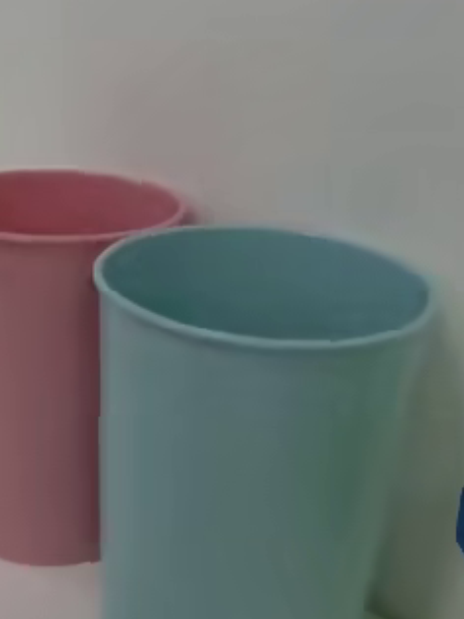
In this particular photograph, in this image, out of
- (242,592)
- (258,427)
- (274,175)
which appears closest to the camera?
(258,427)

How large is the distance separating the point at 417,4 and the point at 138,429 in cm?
24.2

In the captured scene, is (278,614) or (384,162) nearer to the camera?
(278,614)

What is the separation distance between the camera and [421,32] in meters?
0.38

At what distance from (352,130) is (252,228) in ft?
0.25

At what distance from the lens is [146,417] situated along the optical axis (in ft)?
1.11

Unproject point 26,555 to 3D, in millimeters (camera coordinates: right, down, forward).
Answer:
(-131, 156, 484)

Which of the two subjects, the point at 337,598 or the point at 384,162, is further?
the point at 384,162

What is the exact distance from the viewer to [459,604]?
44.4cm

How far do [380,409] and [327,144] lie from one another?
0.16 m

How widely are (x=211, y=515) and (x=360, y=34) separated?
0.821 feet

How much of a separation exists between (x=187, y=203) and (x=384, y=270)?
0.15 m

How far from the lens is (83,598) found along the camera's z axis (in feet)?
1.53

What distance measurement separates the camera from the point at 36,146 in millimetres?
594

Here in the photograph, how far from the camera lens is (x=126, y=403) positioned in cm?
34.9

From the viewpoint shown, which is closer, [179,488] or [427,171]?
[179,488]

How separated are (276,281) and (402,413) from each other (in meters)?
0.12

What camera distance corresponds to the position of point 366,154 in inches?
16.33

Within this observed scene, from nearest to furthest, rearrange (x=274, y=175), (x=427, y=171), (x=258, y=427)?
(x=258, y=427) < (x=427, y=171) < (x=274, y=175)

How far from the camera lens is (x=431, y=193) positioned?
397mm

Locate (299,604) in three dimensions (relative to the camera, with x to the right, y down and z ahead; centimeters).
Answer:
(3.1, 13.7, 36.5)

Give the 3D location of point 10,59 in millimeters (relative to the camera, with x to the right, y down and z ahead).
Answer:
(-172, -195, 587)

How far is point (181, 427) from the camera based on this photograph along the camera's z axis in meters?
0.33
